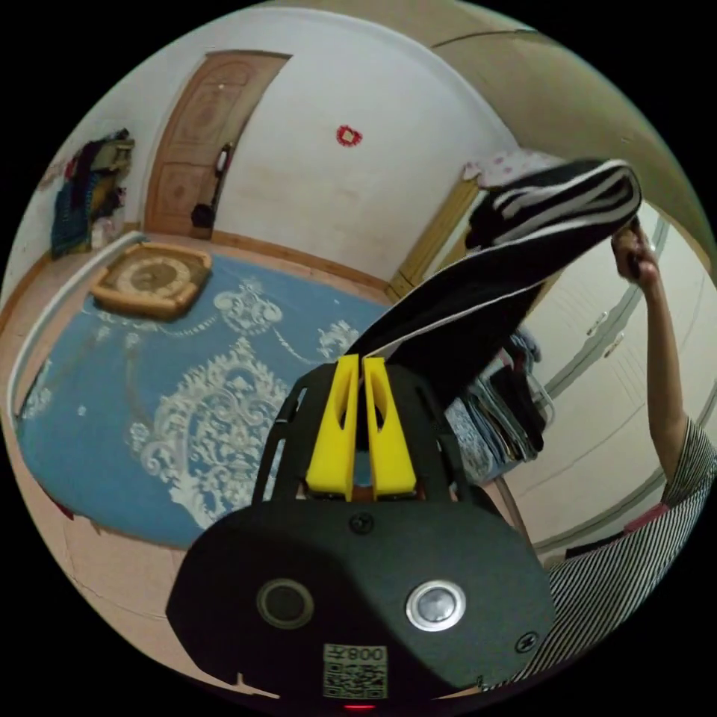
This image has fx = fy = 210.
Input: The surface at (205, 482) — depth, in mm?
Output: The depth is 280 millimeters.
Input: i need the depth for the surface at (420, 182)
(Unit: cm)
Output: 188.6 centimeters.
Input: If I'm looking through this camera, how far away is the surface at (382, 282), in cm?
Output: It's about 289.1 centimeters away.
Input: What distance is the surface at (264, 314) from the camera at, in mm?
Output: Depth: 653 millimeters.
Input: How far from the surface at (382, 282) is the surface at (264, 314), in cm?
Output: About 253.4 centimeters.
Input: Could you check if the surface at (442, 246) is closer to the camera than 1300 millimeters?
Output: No
